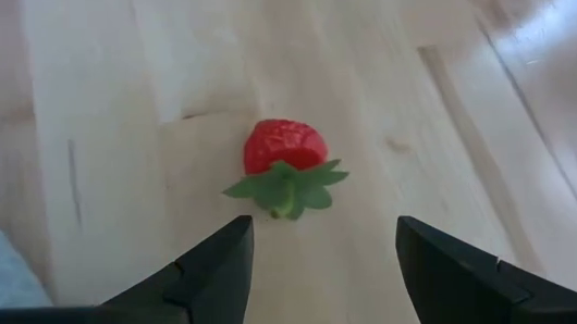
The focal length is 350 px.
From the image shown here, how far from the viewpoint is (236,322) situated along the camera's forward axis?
0.283 feet

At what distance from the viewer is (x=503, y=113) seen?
174mm

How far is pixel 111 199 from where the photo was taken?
141 mm

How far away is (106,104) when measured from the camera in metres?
0.15

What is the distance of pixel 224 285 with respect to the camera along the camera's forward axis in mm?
77

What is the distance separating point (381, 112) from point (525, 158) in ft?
0.24

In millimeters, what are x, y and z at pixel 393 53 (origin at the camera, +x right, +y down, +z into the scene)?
(53, -55, 179)

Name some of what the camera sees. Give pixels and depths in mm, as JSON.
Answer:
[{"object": "green leaf cap", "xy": [290, 186], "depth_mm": 127}]

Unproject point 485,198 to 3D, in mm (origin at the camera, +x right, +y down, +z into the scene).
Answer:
(89, 17, 157)

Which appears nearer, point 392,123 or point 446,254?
point 446,254

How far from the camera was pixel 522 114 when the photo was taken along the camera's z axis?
175 mm

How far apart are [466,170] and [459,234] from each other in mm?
31

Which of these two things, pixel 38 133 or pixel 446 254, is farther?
pixel 38 133

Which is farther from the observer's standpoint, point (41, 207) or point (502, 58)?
point (502, 58)

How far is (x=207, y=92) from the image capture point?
161 mm

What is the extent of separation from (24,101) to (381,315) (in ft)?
0.56

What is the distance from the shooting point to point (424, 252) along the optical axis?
0.09 m
